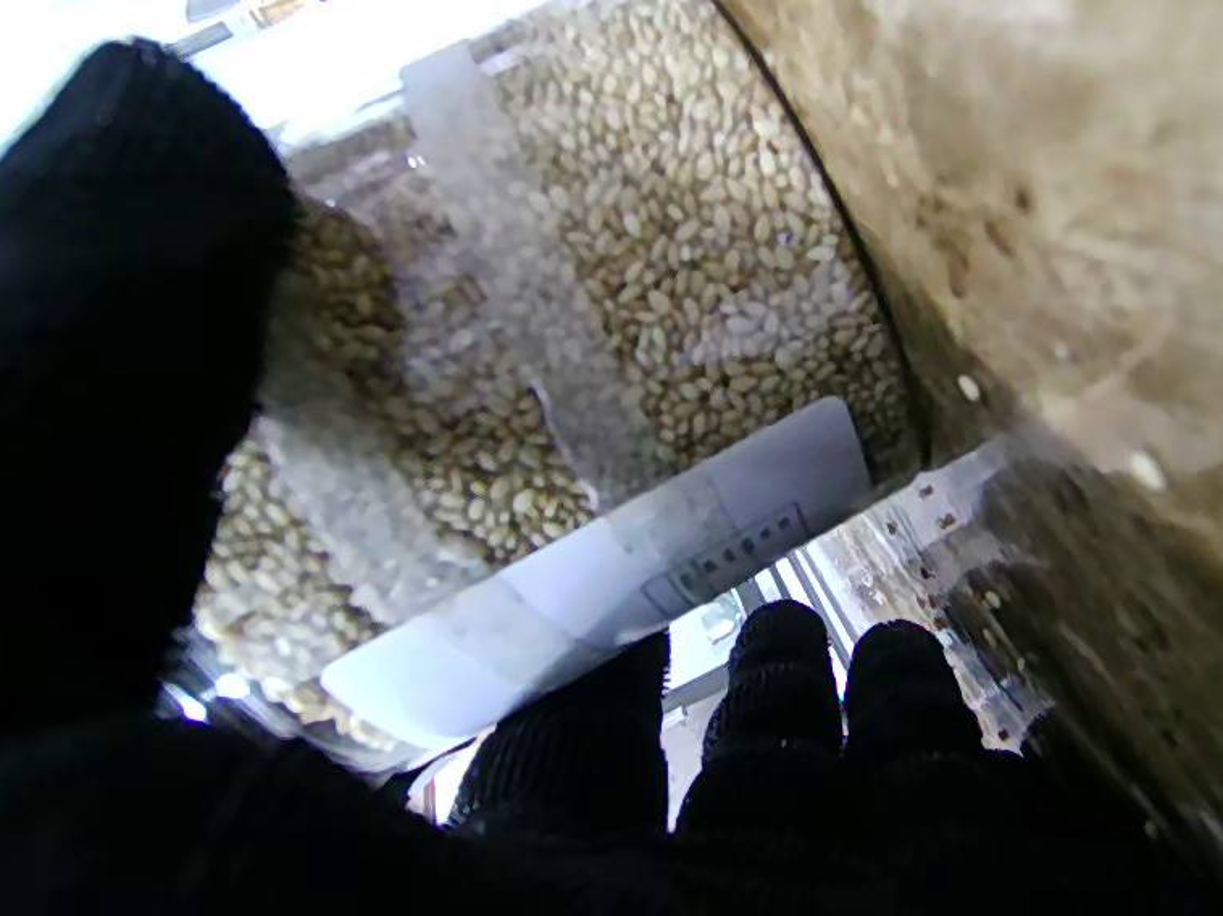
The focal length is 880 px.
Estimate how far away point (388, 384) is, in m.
0.082
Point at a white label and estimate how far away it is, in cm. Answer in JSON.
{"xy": [607, 578], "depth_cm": 9.0}
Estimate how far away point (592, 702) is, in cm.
10.8
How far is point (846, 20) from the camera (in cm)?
6.6
